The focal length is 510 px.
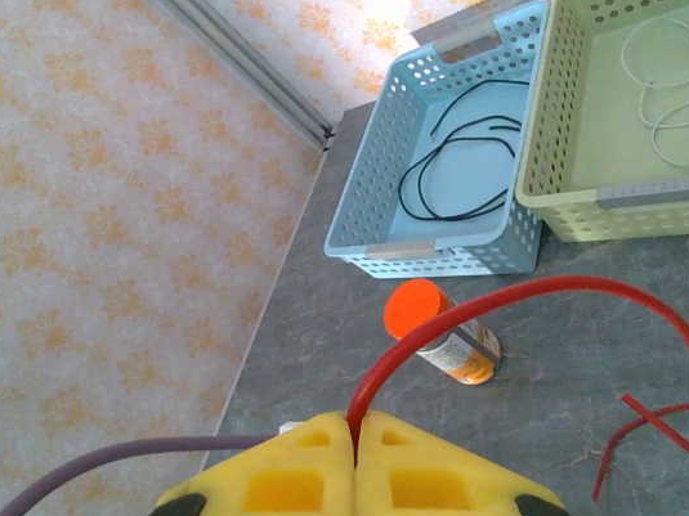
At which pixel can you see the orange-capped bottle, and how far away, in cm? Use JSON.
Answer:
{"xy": [456, 355], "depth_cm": 39.6}

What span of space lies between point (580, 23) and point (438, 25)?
0.175 metres

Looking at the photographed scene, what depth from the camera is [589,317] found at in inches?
15.85

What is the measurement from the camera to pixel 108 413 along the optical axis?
0.624 meters

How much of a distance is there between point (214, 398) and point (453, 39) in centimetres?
57.4

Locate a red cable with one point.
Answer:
[560, 283]

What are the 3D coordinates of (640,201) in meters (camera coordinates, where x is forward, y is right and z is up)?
(0.339, 0.204, 0.039)

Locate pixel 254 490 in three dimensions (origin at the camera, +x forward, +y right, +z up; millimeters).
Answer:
(69, -12, -32)

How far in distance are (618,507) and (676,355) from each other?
112 millimetres

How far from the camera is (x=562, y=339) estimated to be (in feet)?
1.340

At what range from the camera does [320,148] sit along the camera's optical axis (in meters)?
0.890

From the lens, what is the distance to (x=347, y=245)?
55.5 cm

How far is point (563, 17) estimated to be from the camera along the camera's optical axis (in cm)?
49.6

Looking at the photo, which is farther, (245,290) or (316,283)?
(245,290)

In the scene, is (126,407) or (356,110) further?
(356,110)

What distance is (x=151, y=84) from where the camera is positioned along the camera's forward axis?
682 mm

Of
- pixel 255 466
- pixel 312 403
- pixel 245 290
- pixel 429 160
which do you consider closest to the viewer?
pixel 255 466

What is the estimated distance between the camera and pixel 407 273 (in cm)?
53.7

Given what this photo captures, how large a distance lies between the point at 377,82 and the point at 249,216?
0.284 meters
